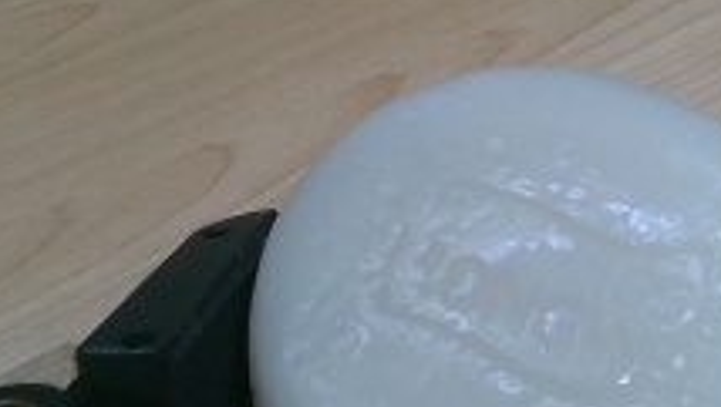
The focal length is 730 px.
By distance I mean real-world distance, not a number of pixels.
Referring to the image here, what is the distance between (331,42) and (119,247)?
0.263ft

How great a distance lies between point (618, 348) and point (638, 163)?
2.0 centimetres

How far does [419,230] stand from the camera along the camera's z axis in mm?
74

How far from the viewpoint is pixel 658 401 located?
0.064 m

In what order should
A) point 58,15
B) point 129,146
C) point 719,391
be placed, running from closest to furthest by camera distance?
point 719,391, point 129,146, point 58,15

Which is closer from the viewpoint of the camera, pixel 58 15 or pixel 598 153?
pixel 598 153

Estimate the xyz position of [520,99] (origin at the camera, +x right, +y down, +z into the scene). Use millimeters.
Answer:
(18, -12, 80)

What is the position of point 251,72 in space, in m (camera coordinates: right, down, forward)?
(-0.030, -0.036, 0.210)

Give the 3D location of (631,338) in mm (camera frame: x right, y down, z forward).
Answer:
(26, 13, 67)

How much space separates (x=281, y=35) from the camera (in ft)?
0.707

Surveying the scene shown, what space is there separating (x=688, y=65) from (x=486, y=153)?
0.499 feet

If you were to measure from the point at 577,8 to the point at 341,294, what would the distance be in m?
0.168

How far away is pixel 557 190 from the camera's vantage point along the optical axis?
7.3cm

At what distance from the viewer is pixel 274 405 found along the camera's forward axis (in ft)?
0.241

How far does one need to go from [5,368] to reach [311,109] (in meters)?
0.096

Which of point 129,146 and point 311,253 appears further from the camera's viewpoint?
point 129,146

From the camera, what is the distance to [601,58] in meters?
0.204

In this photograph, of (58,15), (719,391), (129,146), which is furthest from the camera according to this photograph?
(58,15)

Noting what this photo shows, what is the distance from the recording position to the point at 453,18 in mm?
214

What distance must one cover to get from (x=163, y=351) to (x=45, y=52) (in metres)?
0.174

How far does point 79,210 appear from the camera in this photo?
194mm

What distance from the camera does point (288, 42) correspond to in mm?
214
